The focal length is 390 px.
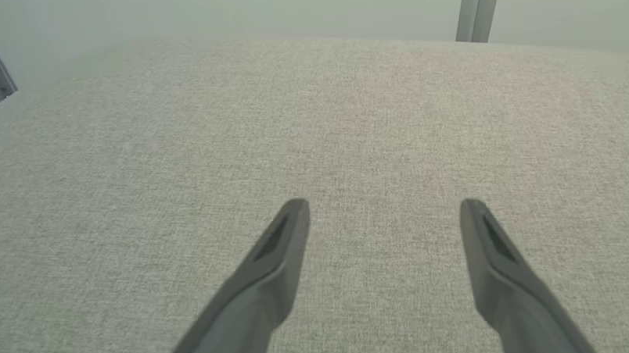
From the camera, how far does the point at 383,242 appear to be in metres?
0.200

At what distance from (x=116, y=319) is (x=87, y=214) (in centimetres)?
7.8

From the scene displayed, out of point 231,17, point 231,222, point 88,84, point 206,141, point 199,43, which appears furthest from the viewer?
point 231,17

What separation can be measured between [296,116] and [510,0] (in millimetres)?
620

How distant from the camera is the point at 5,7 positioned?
2.741 ft

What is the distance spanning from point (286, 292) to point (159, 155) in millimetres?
216

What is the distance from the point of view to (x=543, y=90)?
0.305 meters

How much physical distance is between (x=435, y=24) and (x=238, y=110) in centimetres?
56.4

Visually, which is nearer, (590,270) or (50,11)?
(590,270)

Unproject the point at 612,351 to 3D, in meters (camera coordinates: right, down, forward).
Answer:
(0.131, 0.078, 0.146)

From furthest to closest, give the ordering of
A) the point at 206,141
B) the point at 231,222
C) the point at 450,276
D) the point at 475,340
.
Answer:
the point at 206,141 → the point at 231,222 → the point at 450,276 → the point at 475,340

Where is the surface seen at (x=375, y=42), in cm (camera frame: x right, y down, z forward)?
(6.9, -15.0, 42.5)

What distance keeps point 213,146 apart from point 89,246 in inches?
3.76

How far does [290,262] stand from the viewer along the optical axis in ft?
0.282

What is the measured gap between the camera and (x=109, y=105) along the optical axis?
1.118ft

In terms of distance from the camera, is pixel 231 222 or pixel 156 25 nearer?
pixel 231 222

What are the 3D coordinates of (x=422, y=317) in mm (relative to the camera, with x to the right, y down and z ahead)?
(50, 65, 169)

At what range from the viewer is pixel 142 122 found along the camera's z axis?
1.021ft

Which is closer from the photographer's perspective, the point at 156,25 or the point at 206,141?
the point at 206,141

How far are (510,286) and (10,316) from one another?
0.223 m

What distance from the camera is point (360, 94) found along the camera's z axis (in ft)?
1.038

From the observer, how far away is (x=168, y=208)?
23.4cm

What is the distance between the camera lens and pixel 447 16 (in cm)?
71.4
